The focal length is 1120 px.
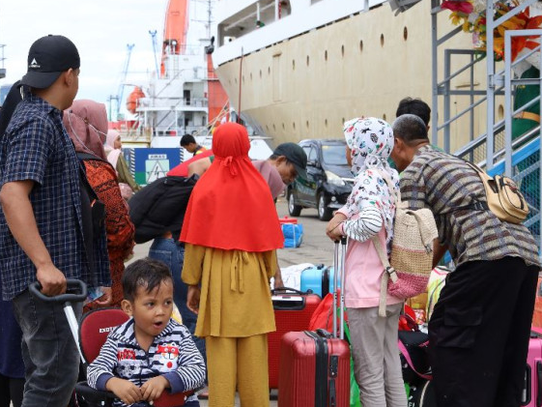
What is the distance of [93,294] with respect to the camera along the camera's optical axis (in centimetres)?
484

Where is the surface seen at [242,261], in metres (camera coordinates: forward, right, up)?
(5.97, -0.15, -0.31)

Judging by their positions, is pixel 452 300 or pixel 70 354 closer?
pixel 70 354

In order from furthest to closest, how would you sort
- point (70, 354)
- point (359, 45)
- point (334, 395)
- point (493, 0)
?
point (359, 45) → point (493, 0) → point (334, 395) → point (70, 354)

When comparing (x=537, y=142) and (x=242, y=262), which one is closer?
(x=242, y=262)

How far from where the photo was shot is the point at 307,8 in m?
39.1

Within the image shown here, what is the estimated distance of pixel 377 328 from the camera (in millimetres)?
5229

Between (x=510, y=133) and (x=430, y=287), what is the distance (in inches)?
65.9

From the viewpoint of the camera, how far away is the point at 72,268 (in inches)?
172

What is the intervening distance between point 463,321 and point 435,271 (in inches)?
75.1

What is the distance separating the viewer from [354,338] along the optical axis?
207 inches

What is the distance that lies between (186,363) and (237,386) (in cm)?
209

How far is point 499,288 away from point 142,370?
2.29 metres

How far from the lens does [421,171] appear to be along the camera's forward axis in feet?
18.9

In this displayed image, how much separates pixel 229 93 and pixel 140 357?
4538cm

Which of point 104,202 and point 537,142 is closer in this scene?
point 104,202

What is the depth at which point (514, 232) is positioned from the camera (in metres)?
5.83

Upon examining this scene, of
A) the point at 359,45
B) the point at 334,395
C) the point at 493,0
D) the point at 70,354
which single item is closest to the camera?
the point at 70,354

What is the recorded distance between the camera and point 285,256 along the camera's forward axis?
15301 mm

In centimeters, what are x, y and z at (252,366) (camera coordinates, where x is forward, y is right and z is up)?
(599, -10, -88)

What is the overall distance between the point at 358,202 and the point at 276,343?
199 centimetres

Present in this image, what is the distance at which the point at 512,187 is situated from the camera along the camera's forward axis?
590cm

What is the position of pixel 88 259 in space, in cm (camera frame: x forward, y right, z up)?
(445, -73, -22)
